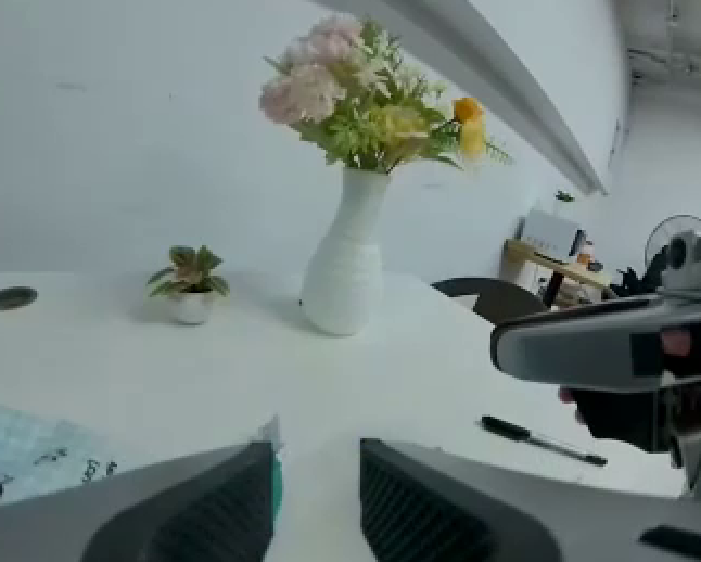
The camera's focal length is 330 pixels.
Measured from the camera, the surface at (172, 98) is 49cm away.
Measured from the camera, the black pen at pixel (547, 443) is 28cm away.
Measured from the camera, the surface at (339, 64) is 24cm away.
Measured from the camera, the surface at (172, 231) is 58cm away.
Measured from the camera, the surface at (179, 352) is 30cm away.
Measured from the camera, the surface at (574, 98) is 152cm away.
